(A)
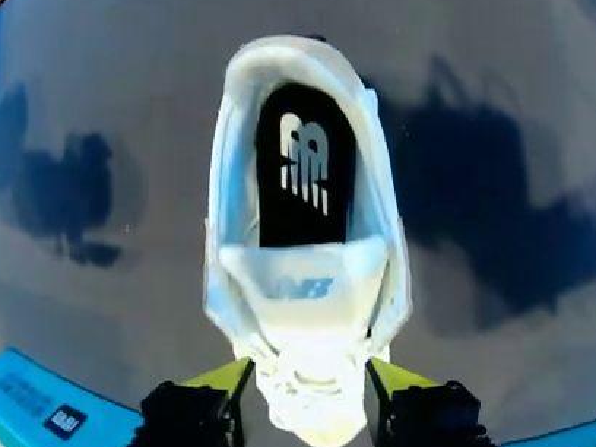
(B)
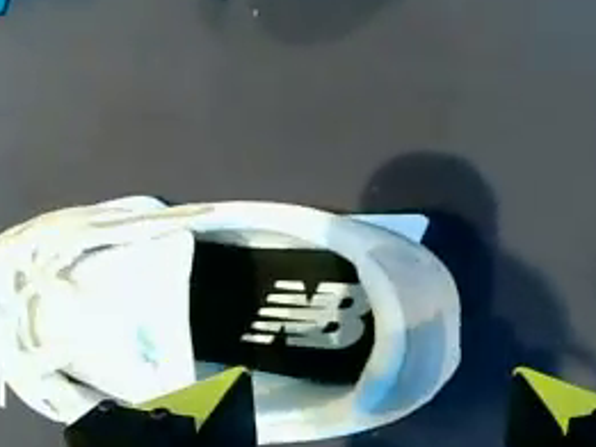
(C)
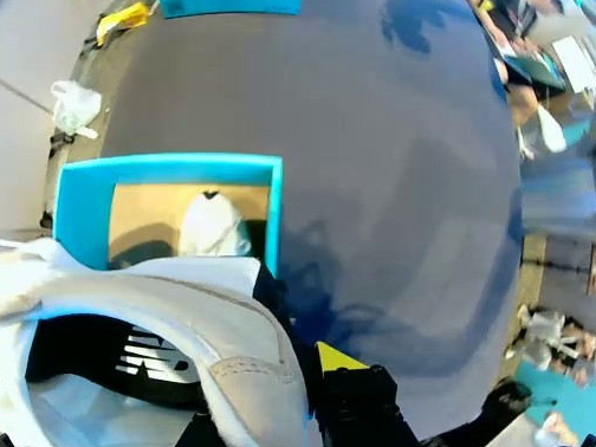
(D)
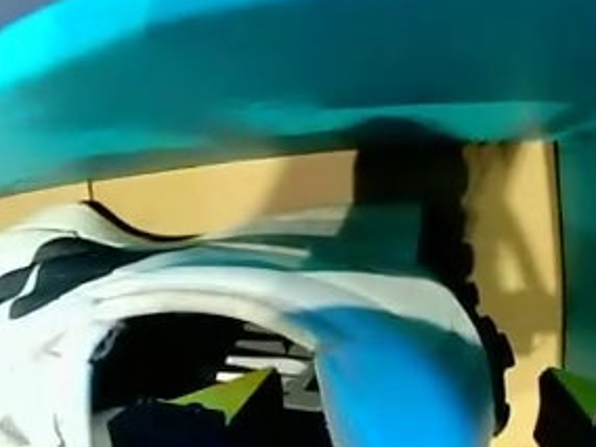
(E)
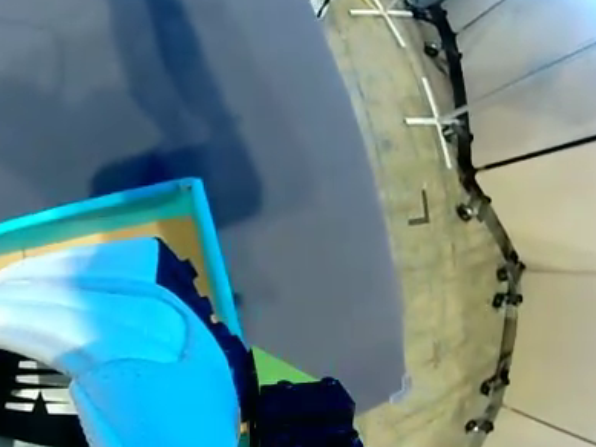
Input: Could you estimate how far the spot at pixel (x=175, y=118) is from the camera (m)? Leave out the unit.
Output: 0.348
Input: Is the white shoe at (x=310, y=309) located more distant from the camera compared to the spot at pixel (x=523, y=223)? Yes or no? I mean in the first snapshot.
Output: No.
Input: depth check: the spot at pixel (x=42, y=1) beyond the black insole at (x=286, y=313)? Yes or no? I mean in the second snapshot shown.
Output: Yes.
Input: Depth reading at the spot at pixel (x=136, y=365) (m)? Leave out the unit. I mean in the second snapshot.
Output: 0.167
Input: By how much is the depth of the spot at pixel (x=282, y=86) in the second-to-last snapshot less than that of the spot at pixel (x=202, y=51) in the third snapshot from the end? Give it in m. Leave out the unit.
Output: 0.306
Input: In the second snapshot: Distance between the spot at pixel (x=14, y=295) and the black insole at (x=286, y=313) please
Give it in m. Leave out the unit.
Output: 0.132
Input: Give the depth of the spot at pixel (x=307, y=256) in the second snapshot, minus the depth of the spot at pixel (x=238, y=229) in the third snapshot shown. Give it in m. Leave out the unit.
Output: -0.102
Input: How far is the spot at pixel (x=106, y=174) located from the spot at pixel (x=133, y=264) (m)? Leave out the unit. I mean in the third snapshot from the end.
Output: 0.155
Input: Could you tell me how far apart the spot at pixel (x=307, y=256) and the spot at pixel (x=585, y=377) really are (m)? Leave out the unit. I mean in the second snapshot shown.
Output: 0.159
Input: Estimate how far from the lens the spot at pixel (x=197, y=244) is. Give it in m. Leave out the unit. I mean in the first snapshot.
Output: 0.247
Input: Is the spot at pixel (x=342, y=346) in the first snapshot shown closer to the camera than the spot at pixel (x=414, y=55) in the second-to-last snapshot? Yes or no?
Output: No.
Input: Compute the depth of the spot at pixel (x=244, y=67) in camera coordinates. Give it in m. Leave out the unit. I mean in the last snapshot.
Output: 0.380
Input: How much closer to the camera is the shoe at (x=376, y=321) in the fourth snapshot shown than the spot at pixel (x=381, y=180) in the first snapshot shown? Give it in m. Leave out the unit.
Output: 0.048
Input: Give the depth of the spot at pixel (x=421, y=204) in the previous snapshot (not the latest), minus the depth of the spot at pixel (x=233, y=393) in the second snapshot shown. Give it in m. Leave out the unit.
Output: 0.065
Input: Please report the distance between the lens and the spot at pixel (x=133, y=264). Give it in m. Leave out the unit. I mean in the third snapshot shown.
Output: 0.347
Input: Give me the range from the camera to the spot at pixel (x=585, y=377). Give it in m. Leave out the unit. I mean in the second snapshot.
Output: 0.212
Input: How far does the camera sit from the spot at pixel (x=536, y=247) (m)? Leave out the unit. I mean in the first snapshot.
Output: 0.204
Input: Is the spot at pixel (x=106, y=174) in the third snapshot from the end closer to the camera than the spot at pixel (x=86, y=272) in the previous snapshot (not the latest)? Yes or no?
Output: No.
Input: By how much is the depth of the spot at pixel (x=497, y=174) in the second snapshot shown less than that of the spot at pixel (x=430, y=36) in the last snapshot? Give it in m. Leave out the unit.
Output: 1.349
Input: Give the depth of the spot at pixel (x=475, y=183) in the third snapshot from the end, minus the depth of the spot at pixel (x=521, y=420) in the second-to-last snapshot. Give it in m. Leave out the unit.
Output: 0.285
